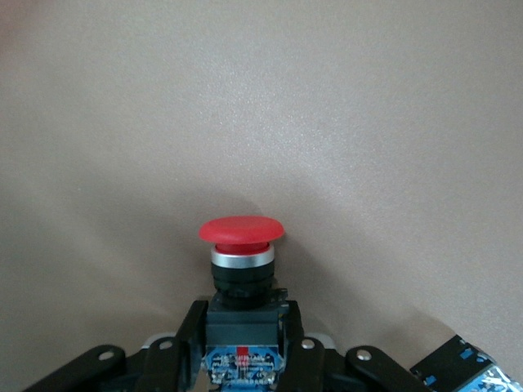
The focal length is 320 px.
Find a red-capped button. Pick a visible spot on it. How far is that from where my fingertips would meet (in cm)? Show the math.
Where the fingertips would meet: pixel (244, 319), depth: about 16.4 cm
Red-capped button: pixel (248, 234), depth: about 13.6 cm
Forward = object depth - fingertip depth = 13.6 - 16.4 = -2.8 cm
Right of the fingertips: about 0.3 cm
Down from the fingertips: about -4.7 cm
Total distance = sqrt(forward^2 + right^2 + down^2) = sqrt((-2.8)^2 + 0.3^2 + (-4.7)^2) = 5.5 cm
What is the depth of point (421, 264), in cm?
16.2
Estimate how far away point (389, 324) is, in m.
0.164
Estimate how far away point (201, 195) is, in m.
0.162
